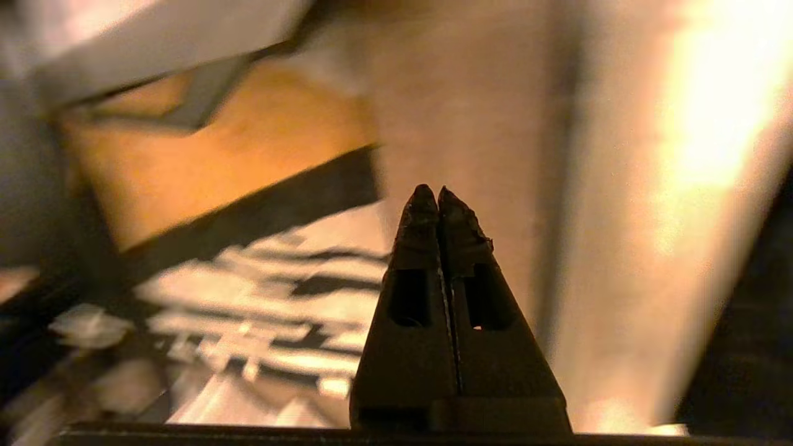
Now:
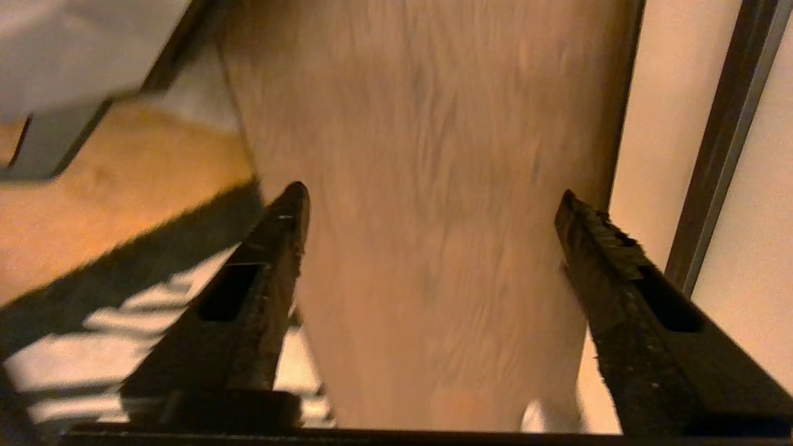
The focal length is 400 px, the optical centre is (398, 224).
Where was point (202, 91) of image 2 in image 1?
[333, 54]
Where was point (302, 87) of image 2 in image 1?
[431, 52]
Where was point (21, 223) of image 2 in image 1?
[177, 165]
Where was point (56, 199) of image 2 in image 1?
[203, 147]
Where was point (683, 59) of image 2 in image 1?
out of view
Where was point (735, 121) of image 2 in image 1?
out of view
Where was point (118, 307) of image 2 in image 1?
[243, 248]
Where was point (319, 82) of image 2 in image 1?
[450, 48]
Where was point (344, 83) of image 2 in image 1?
[476, 50]
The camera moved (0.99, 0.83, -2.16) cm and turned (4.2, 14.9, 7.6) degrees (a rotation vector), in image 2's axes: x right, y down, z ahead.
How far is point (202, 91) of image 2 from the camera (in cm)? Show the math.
Match in image 1: (333, 54)
Lens distortion: small
Without the rotation = (333, 54) rotated by (-4.2, -14.9, -7.6) degrees = (200, 92)
Disparity in x = 200 - 202 = -2 px, too small to triangulate
Estimated depth ≈ 48.7 cm
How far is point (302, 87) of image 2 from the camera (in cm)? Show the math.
Match in image 1: (431, 52)
Lens distortion: small
Without the rotation = (431, 52) rotated by (-4.2, -14.9, -7.6) degrees = (306, 87)
Disparity in x = 306 - 302 = 4 px, too small to triangulate
Estimated depth ≈ 48.9 cm
